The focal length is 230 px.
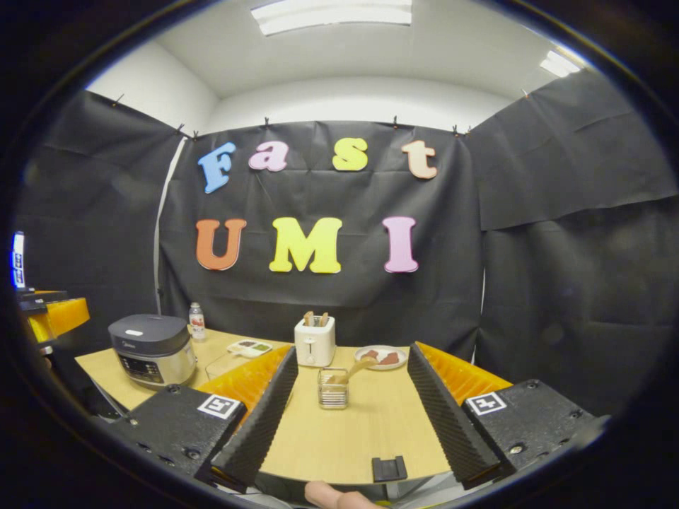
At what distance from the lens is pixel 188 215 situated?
3.829 feet

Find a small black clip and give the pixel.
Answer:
(389, 468)

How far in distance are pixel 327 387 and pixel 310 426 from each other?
0.130m

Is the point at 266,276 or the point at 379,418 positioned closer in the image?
the point at 379,418

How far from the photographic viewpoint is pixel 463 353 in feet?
3.207

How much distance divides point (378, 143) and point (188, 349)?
149.1 centimetres

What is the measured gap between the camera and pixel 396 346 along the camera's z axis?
1027 mm

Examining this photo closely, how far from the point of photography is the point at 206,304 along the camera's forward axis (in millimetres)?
1085

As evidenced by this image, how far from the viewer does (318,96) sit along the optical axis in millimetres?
1485

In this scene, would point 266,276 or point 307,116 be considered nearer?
point 266,276

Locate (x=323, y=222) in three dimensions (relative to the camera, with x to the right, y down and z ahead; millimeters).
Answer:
(-82, -187, 1158)

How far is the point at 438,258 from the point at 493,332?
523 millimetres

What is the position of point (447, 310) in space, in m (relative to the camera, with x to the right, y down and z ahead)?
(0.538, 0.319, 1.021)

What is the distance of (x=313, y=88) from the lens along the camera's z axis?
1.543 meters

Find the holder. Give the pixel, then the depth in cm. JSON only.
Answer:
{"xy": [332, 389], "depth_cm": 46.8}

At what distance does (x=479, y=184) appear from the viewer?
1091 millimetres

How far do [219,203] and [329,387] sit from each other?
1.212 m

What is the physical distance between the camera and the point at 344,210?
1176 mm

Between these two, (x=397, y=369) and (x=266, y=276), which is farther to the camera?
(x=266, y=276)

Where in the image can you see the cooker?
(154, 350)
